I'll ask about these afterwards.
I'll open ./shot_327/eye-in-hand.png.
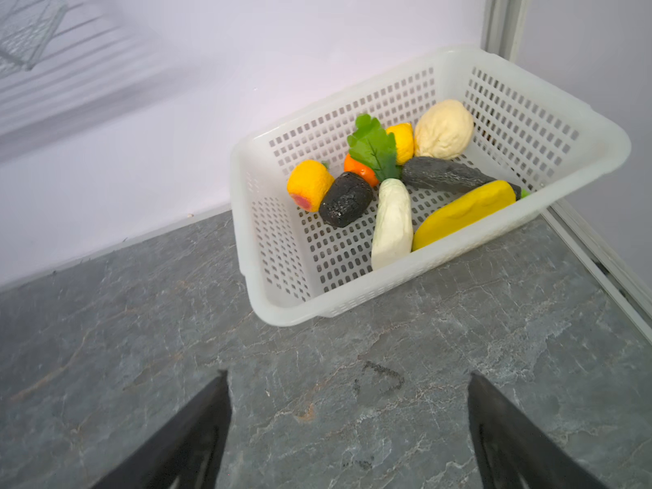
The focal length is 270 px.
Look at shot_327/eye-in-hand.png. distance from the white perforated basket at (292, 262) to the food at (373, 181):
14.6 cm.
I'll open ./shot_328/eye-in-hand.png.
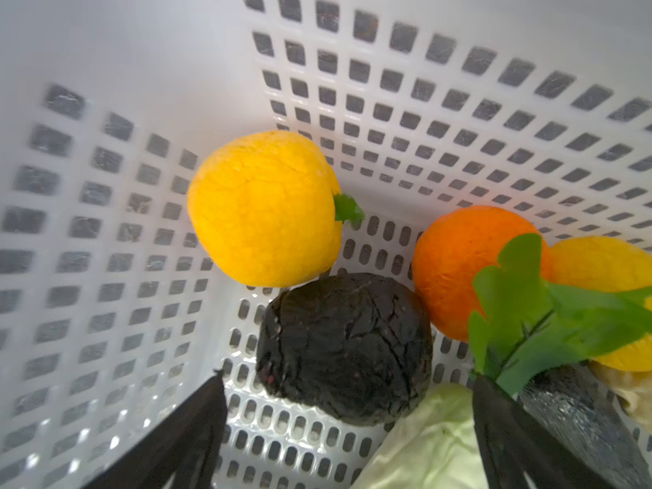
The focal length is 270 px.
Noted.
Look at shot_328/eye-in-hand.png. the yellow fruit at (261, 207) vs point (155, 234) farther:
Point (155, 234).
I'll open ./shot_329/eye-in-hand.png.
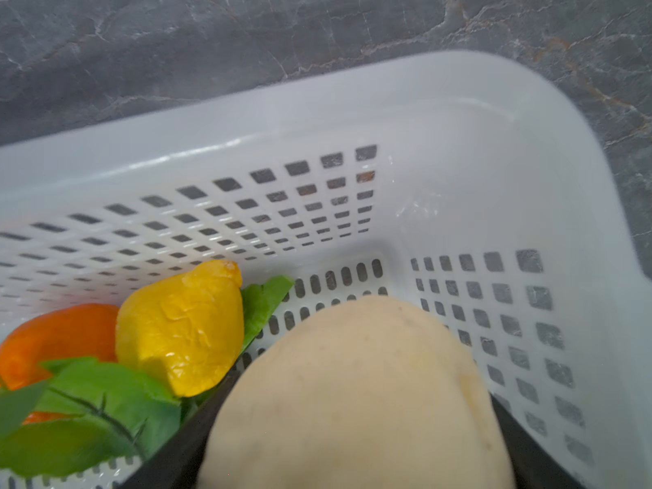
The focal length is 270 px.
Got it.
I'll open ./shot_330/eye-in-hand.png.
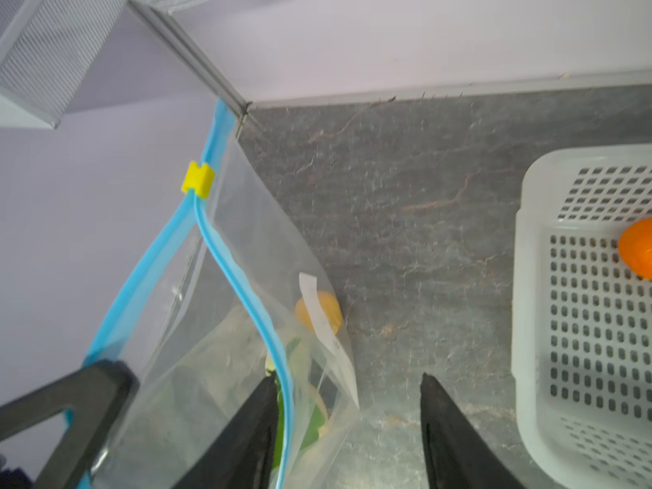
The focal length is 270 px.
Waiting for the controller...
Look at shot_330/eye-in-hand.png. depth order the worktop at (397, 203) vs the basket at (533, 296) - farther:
The worktop.
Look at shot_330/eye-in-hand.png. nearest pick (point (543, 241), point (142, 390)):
Point (142, 390).
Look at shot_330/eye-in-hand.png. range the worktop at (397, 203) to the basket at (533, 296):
22.8 cm.
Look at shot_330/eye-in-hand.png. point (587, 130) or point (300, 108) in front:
Point (587, 130).
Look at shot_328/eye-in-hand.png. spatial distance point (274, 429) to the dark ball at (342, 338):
9.8 cm.
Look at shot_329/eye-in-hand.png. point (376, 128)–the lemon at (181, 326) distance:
10.2 cm.
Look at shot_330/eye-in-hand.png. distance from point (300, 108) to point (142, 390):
55.4 cm.
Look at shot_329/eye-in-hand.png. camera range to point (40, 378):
12.2 cm.
